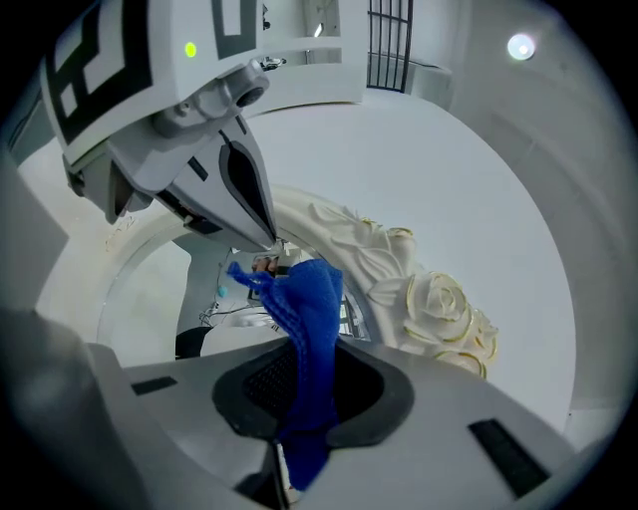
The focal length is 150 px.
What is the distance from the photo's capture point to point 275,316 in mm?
95

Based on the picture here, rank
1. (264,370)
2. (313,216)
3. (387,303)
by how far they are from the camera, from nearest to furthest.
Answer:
1. (264,370)
2. (387,303)
3. (313,216)

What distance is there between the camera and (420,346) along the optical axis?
0.080 m

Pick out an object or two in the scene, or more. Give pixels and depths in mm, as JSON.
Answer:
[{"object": "cloth", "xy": [308, 299], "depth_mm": 90}]

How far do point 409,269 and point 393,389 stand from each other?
3.45 inches

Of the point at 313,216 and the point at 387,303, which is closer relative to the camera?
the point at 387,303

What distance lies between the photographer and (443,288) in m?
0.085

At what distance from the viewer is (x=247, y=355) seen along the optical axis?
68mm

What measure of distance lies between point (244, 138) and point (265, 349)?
0.472 feet

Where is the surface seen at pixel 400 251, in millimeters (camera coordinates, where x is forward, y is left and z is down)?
(109, -63, -5)

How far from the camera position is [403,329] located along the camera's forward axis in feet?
0.298

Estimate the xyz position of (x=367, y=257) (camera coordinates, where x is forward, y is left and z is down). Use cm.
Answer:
(11.9, -3.9, 0.0)

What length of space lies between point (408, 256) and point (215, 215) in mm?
133

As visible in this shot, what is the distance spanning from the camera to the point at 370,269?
0.116m

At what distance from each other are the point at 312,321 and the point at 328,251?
0.240ft

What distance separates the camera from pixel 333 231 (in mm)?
141

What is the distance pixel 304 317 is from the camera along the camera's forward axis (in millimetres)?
88
